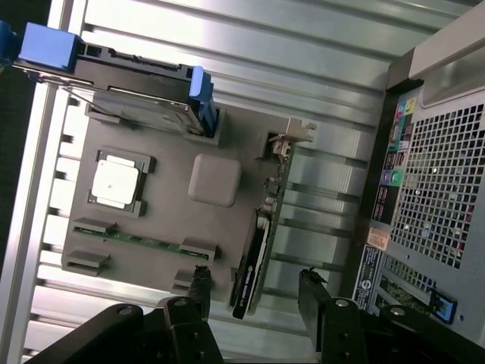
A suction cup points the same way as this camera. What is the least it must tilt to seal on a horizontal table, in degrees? approximately 3 deg
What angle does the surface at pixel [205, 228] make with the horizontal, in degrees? approximately 1 deg
